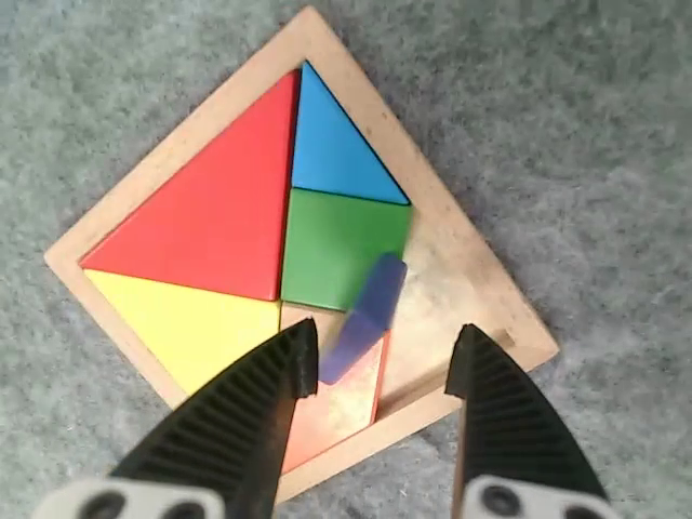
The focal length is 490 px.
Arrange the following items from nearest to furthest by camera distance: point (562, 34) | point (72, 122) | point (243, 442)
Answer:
point (243, 442) → point (562, 34) → point (72, 122)

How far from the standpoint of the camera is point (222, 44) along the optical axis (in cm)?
14.8

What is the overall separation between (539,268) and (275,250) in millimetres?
82

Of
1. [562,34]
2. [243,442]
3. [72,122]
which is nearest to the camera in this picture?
[243,442]

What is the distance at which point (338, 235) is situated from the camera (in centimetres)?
15.3

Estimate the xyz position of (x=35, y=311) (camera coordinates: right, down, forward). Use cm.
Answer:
(-12.2, 2.3, 19.8)

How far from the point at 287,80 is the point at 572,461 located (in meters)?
0.12

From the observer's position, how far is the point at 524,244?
14.8cm

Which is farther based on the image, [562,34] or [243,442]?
[562,34]

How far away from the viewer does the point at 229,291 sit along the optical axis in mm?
165

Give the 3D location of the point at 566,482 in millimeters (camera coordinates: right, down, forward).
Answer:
(36, 37, 79)

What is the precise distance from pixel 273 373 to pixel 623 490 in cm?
13.8

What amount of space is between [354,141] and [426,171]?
0.02m

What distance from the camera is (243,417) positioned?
93mm

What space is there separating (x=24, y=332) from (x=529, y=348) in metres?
0.19

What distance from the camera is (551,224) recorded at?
144mm

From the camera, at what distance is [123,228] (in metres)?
0.17

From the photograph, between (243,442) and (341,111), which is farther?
(341,111)

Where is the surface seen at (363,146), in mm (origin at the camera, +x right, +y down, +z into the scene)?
(7, -32, 144)

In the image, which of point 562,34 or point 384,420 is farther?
point 384,420

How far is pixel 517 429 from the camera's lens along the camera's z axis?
0.09m

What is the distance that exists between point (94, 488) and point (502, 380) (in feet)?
0.26

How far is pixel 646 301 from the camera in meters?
0.15
